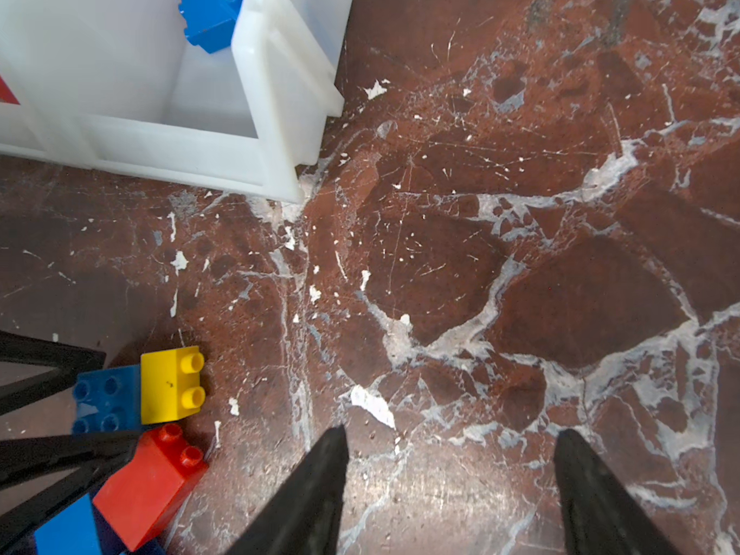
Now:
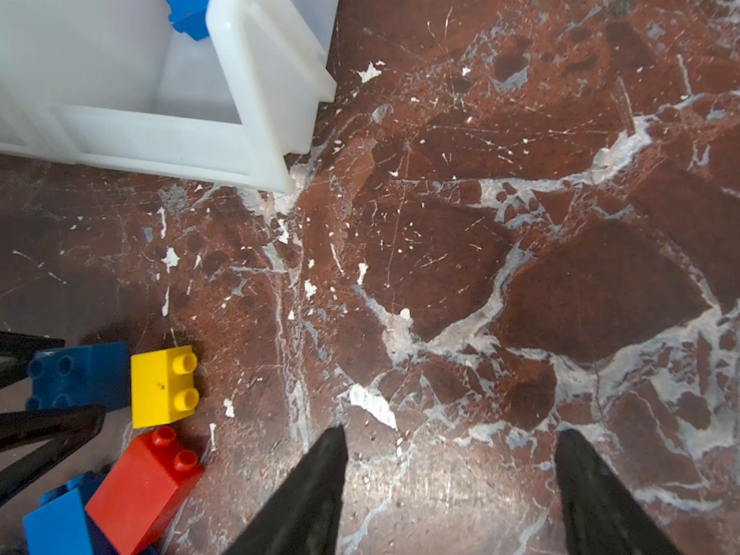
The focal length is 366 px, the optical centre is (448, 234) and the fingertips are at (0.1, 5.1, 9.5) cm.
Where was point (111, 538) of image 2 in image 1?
[118, 530]
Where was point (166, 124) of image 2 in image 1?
[184, 135]
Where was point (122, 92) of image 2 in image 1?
[136, 101]
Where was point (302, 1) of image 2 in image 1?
[314, 23]
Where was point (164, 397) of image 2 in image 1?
[173, 394]
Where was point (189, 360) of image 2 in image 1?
[197, 360]
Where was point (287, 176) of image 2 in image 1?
[297, 187]
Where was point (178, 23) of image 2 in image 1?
[193, 37]
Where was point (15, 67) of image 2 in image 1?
[40, 76]
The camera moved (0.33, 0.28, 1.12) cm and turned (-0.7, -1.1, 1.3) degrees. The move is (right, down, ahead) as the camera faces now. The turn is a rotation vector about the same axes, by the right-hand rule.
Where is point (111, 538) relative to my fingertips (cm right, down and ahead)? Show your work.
In image 1: (118, 530)
Lens distortion: small
Without the rotation = (118, 530) rotated by (0.7, 1.1, -1.3) degrees = (140, 525)
Parallax in x = 140 - 111 = 29 px
Pixels from centre = 140 - 448 = -308 px
Depth = (focal length * move right - pixels from centre * move ahead) / parallax = (366 * 0.33 - (-308) * 1.12) / 29 = (120.78 - (-344.96)) / 29 = 465.74 / 29 = 16.1 cm
Right of the camera: about -14.9 cm
Down from the camera: about 12.5 cm
From the fingertips = (right, down, depth) - fingertips = (-14.9, 12.5, 16.1) - (0.1, 5.1, 9.5) = (-15.0, 7.4, 6.6) cm
Between the fingers? no
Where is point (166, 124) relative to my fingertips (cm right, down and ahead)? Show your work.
In image 1: (184, 135)
Lens distortion: small
Without the rotation = (184, 135) rotated by (0.7, 1.1, -1.3) degrees = (192, 137)
Parallax in x = 192 - 166 = 26 px
Pixels from centre = 192 - 448 = -256 px
Depth = (focal length * move right - pixels from centre * move ahead) / parallax = (366 * 0.33 - (-256) * 1.12) / 26 = (120.78 - (-286.72)) / 26 = 407.5 / 26 = 15.7 cm
Right of the camera: about -12.1 cm
Down from the camera: about -4.4 cm
From the fingertips = (right, down, depth) - fingertips = (-12.1, -4.4, 15.7) - (0.1, 5.1, 9.5) = (-12.2, -9.5, 6.2) cm
Between the fingers? no
